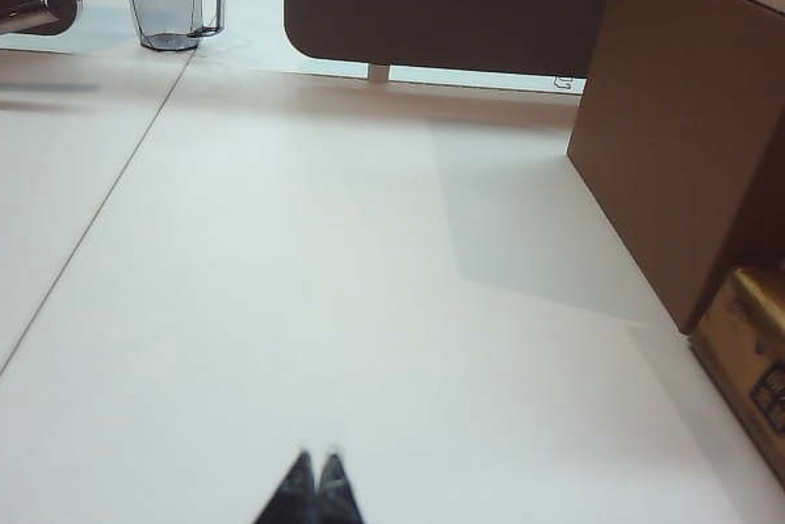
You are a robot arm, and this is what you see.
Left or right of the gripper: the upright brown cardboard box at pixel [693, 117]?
Looks like right.
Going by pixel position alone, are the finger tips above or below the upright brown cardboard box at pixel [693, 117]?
The finger tips appear below the upright brown cardboard box at pixel [693, 117] in the photo.
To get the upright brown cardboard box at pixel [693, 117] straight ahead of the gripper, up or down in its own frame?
Go down.
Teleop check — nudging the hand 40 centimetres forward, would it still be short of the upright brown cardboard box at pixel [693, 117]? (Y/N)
N.
